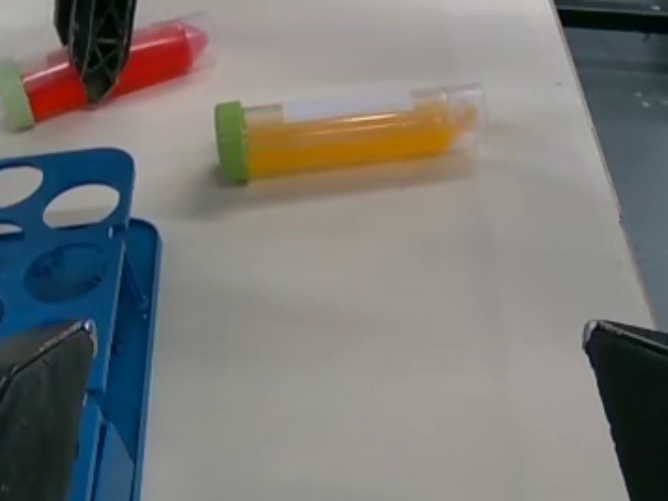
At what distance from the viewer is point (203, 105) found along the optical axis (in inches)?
15.02

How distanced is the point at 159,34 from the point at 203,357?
20.6cm

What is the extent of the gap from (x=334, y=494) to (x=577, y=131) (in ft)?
0.694

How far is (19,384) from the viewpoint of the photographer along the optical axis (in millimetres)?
73

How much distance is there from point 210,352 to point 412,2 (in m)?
0.278

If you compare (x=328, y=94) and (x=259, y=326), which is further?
(x=328, y=94)

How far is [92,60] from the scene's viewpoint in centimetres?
35.4

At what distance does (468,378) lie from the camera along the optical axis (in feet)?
0.819

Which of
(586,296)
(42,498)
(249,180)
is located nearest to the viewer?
(42,498)

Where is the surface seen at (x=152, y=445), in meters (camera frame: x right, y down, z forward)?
(-0.060, 0.065, 0.237)

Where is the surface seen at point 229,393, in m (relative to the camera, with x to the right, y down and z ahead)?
(-0.036, 0.049, 0.250)

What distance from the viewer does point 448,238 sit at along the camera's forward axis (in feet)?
0.988

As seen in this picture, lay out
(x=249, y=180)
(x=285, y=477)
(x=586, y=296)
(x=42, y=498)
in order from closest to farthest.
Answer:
1. (x=42, y=498)
2. (x=285, y=477)
3. (x=586, y=296)
4. (x=249, y=180)

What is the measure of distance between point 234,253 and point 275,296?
31mm

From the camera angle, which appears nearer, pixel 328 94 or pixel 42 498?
pixel 42 498

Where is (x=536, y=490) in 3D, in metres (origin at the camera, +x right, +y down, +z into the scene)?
(0.060, 0.071, 0.218)

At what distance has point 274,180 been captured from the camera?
335 mm

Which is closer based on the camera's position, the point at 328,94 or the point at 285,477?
the point at 285,477

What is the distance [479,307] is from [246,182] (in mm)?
122

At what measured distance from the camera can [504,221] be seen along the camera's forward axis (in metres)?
0.307

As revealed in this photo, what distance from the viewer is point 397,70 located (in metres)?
0.397

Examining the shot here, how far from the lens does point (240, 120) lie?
321mm

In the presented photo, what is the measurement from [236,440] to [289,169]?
0.448 ft
